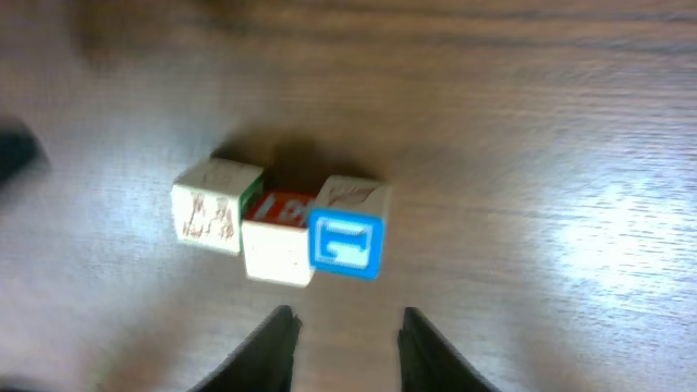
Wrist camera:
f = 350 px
Input: If we only count the gripper's forward direction, how far is the blue-sided block from the fingertips?
Output: 2.0in
